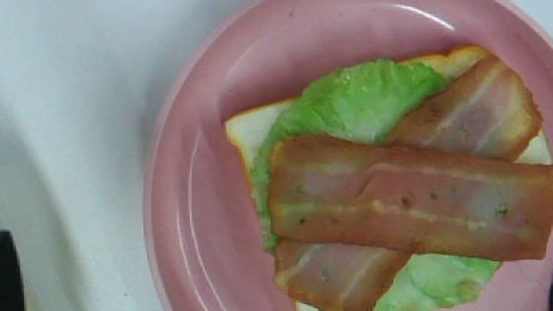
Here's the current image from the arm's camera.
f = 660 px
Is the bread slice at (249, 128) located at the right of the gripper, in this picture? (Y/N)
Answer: N.
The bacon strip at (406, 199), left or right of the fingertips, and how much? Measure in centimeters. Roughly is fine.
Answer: 5cm to the right.
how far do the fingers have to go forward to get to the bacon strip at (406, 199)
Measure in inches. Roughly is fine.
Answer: 6in.
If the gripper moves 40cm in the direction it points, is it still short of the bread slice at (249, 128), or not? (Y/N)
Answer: N.
